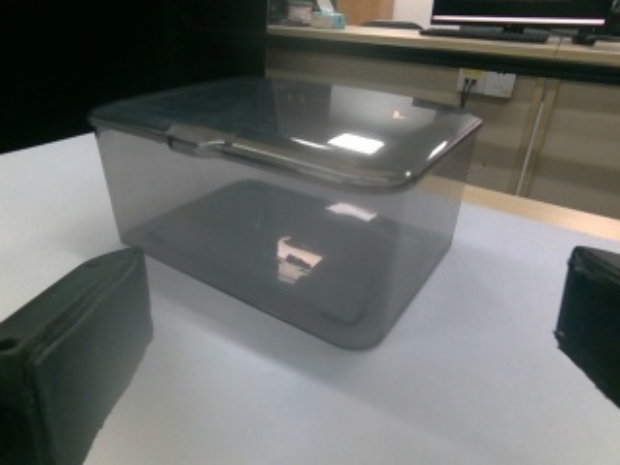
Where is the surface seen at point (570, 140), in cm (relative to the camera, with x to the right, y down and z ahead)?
(81.3, -28.7, 129.5)

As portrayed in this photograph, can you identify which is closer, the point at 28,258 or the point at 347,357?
the point at 347,357

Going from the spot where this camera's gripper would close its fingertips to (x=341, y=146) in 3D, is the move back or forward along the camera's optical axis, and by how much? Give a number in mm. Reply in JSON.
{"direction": "forward", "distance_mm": 101}

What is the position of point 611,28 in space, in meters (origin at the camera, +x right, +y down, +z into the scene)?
(0.996, -0.676, 1.367)

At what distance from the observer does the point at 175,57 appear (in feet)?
4.835

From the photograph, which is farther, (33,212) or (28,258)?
(33,212)

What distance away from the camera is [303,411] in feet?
0.655

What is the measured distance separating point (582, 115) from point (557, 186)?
0.777 feet

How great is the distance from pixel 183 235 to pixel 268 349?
0.097 m

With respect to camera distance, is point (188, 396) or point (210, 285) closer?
point (188, 396)

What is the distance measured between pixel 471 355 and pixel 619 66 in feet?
3.107

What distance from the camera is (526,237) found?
35.0cm

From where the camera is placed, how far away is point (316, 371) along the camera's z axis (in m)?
0.222

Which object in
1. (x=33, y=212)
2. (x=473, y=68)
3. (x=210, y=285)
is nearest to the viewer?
(x=210, y=285)

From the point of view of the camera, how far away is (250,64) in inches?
53.59

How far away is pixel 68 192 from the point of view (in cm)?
40.9

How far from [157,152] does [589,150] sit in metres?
1.415

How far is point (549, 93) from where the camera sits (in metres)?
1.266

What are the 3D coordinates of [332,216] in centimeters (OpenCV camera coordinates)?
(1.1, -0.8, 20.1)

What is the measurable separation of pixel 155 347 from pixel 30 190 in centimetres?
27.8

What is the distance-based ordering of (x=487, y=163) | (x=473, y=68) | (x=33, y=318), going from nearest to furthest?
1. (x=33, y=318)
2. (x=473, y=68)
3. (x=487, y=163)

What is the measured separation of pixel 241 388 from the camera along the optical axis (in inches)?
8.33

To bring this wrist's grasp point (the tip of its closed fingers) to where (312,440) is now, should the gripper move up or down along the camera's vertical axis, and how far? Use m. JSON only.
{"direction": "down", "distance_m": 0.086}

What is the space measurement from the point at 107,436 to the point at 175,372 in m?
0.042

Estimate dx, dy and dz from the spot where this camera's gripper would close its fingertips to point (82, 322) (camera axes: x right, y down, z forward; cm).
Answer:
(-4.5, 0.8, -4.7)

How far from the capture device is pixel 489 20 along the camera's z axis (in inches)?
61.94

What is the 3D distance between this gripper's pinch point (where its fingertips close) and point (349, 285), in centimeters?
10.5
